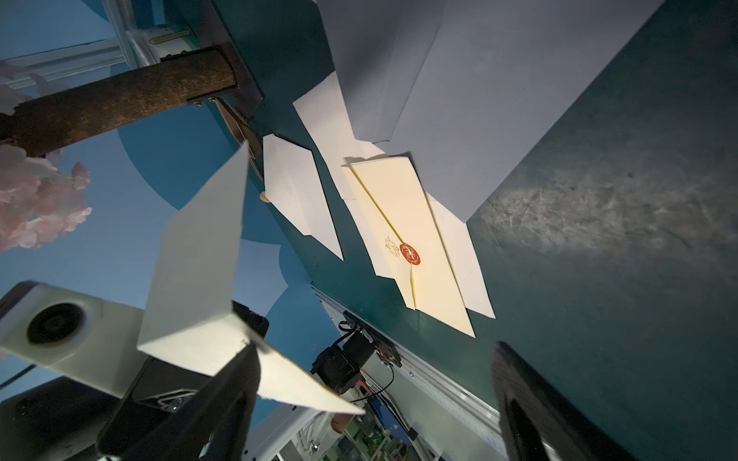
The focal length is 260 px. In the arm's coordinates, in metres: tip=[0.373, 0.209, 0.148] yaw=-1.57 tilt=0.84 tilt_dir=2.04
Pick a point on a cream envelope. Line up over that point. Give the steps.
Cream envelope: at (420, 223)
Spot straight below the gripper: (527, 181)
Offset right in the picture ≈ -0.067 m
Offset up in the picture ≈ -0.088 m
Picture right, in the arm's axes = (cos(yaw), sin(yaw)) = (cos(-1.57), sin(-1.57)) = (0.001, -1.000)
Picture up, in the arm's axes = (-sin(yaw), cos(yaw)) = (1.000, 0.001)
Move = offset right * picture right + offset up * picture up = -0.067 * (0.001, -1.000) + (-0.088) * (1.000, 0.001) = (-0.088, 0.067) m
New position = tip + move = (0.373, 0.209) + (-0.088, 0.067) = (0.285, 0.276) m
Distance to move = sqrt((-0.088)^2 + 0.067^2) = 0.111 m
Lined up to begin with (within 0.02 m)? 0.111 >= 0.02, so no
